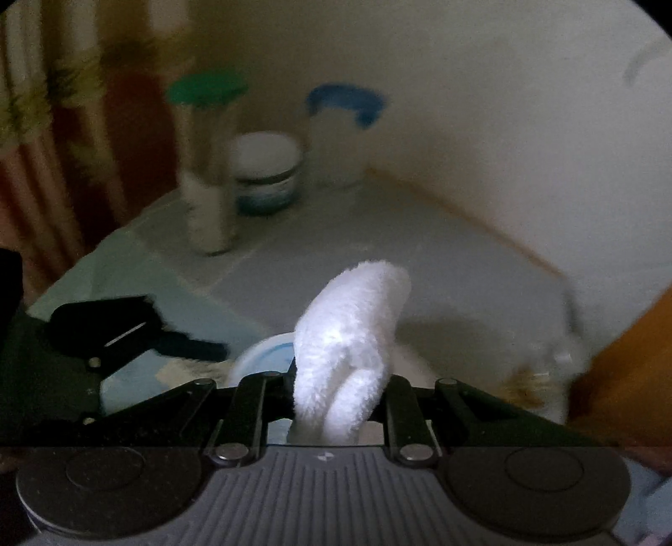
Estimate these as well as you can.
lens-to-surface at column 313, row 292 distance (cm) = 30.6
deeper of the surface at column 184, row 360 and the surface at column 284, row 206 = surface at column 284, row 206
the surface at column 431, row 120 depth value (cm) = 38.3
